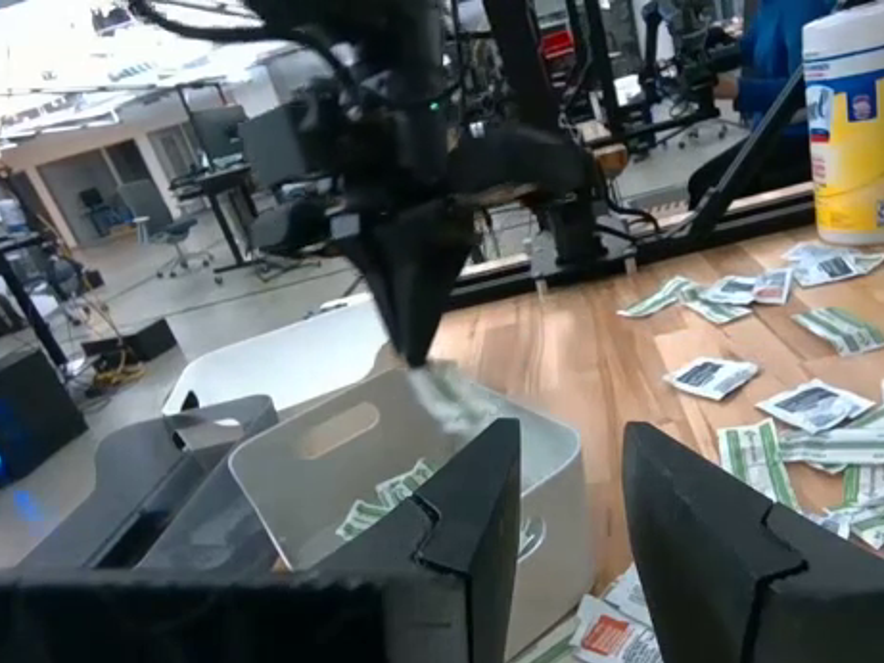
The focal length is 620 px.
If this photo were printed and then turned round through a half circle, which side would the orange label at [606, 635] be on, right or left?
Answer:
left
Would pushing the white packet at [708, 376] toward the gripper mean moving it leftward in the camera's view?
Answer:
yes
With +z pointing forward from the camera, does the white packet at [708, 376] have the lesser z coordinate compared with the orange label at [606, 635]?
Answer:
no
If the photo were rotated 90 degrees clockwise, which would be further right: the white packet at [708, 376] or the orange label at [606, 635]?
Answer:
the white packet
